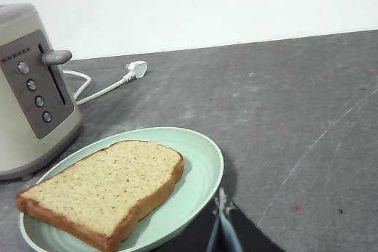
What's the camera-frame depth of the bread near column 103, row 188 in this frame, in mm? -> 314 millimetres
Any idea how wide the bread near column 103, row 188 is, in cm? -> 13 centimetres
